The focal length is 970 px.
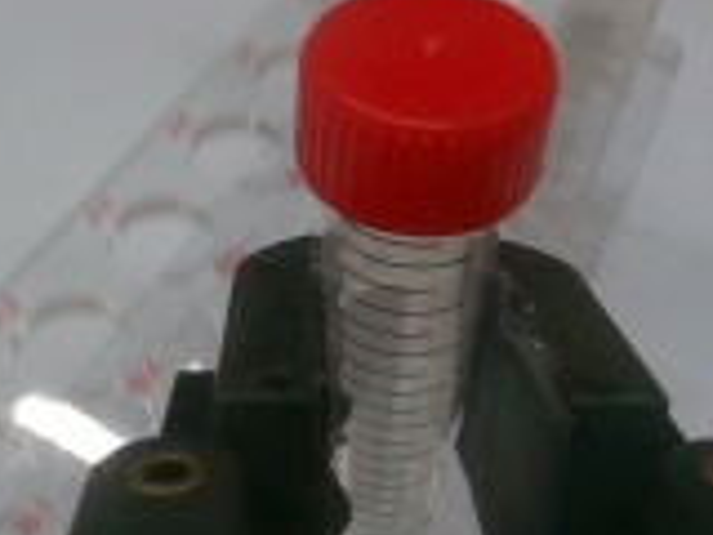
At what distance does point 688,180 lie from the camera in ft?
0.91

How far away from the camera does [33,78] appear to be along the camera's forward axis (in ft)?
0.93

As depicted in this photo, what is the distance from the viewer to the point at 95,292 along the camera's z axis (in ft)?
0.48

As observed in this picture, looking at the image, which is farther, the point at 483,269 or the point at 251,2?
the point at 251,2

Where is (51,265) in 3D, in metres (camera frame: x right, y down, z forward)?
(-0.047, 0.000, 0.146)

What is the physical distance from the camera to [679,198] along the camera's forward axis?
271mm

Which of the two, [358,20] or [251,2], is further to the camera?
[251,2]

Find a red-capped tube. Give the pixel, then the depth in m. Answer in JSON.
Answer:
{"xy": [425, 185], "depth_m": 0.062}

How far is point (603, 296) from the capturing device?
24.5 cm

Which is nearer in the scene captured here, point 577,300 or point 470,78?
point 470,78

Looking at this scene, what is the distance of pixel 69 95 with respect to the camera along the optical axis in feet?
0.92

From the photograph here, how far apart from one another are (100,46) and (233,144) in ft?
0.48

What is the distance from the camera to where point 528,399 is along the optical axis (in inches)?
3.09

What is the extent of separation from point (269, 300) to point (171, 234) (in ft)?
0.23

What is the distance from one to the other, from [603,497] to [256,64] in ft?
0.42

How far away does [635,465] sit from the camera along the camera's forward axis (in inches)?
2.90

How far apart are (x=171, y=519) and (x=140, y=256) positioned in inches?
3.62

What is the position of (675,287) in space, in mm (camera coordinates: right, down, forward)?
(80, 5, 249)
